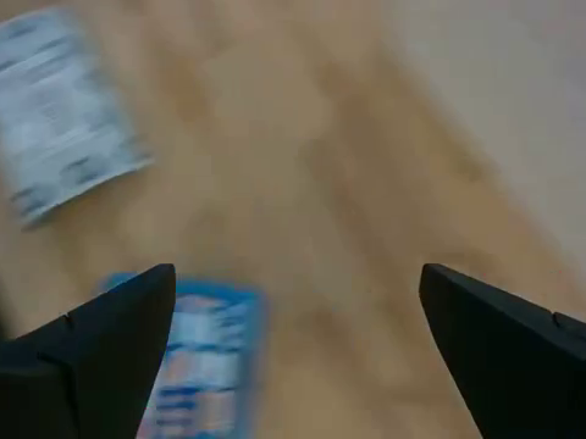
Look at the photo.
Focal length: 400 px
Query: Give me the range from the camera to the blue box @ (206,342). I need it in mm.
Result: ~312 millimeters
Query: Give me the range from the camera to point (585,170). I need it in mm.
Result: ~354 millimeters
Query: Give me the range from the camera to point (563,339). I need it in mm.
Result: ~67 millimeters
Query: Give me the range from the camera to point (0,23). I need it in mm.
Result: ~418 millimeters
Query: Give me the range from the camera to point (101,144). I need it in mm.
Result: ~375 millimeters
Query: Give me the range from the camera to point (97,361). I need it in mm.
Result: ~64 millimeters
